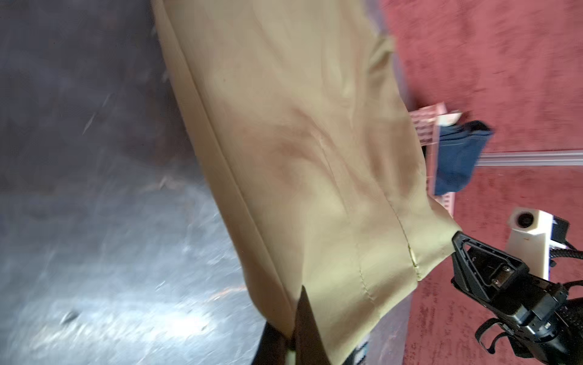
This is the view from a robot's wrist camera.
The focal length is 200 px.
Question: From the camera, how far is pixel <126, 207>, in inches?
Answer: about 5.4 inches

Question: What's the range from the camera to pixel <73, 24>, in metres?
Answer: about 0.116 metres

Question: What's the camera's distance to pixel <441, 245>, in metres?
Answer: about 0.262 metres

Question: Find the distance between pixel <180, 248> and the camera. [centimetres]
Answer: about 16.2 centimetres

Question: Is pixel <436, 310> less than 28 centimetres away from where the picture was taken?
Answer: no

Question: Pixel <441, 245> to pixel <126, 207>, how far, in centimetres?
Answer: about 33.4 centimetres

